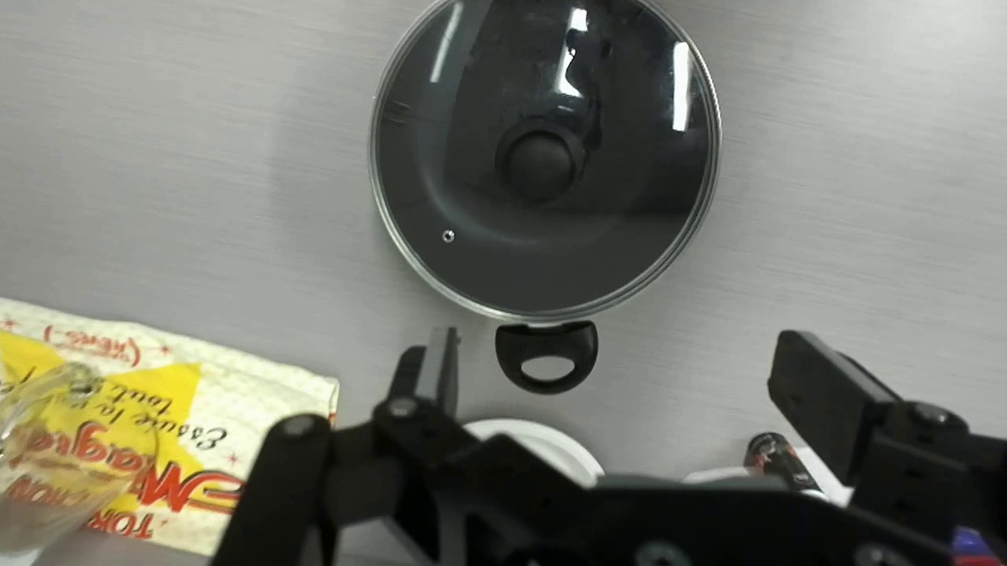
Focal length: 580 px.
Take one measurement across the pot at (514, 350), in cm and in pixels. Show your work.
Physical size: about 25.4 cm
Edge pixels: (394, 52), (672, 260)
Apparent size = sqrt((672 - 394)^2 + (260 - 52)^2) = 347 px
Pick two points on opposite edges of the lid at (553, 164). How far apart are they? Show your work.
Physical size: about 25.5 cm
Edge pixels: (369, 164), (718, 164)
Apparent size = 718 - 369 = 349 px
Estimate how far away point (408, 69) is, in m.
0.418
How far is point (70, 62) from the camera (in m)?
0.521
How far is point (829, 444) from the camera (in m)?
0.134
